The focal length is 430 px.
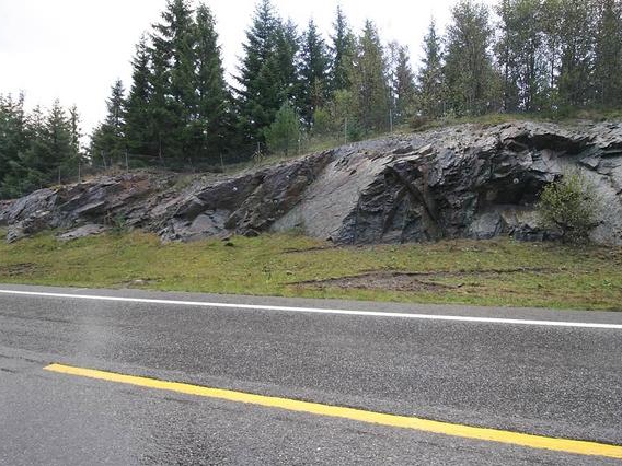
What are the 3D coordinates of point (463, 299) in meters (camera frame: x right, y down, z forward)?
(2.72, 1.18, 7.64)

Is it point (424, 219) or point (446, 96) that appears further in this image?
point (446, 96)

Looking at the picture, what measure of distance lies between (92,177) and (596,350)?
28.8 m

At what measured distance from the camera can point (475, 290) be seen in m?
9.16

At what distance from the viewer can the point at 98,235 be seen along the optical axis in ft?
74.4

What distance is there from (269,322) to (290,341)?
1077mm

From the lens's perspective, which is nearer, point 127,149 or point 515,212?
point 515,212

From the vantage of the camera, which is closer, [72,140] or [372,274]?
[372,274]

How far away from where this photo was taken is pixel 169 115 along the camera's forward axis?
26.6 metres

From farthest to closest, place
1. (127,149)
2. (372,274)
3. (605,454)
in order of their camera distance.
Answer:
(127,149) > (372,274) > (605,454)

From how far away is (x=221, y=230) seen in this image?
65.4ft

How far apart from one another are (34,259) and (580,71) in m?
26.0

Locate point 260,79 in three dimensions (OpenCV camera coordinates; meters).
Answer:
(-3.37, -10.23, 28.83)

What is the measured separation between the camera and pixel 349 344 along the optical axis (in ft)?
16.1

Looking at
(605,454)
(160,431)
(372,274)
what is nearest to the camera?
(605,454)

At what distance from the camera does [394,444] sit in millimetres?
2747

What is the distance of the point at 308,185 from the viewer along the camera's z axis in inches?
747

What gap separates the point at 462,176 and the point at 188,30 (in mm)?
22078

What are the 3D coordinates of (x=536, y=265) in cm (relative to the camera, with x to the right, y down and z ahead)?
(602, 86, 1146)

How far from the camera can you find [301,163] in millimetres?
19526

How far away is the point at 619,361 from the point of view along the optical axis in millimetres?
3995

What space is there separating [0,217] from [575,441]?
113 ft

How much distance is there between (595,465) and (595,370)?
5.46 feet
